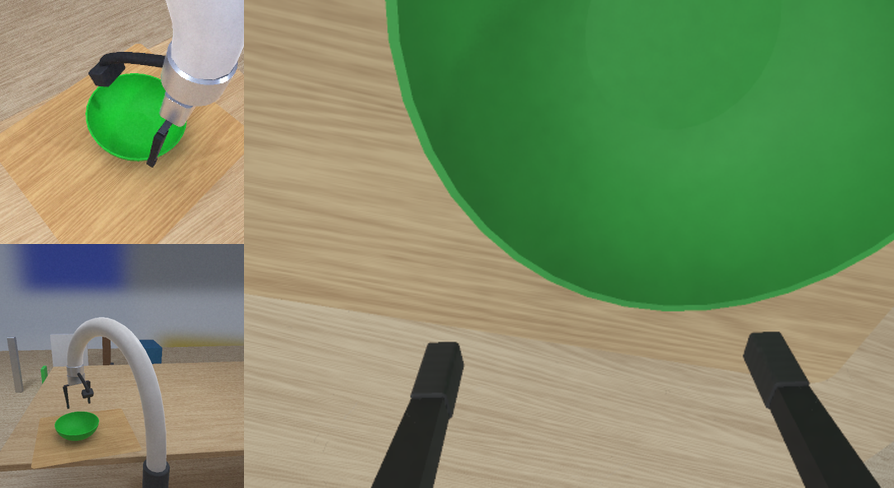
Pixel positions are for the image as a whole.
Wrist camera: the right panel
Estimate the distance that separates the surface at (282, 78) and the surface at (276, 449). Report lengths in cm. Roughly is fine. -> 29 centimetres.
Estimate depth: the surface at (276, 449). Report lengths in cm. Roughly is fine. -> 32 centimetres.
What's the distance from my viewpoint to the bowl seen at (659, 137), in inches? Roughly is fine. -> 7 inches.
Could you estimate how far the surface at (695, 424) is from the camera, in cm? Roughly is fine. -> 30 centimetres.
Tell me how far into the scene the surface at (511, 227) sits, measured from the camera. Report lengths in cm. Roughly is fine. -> 15 centimetres.
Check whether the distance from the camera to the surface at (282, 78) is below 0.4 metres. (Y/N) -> Y.
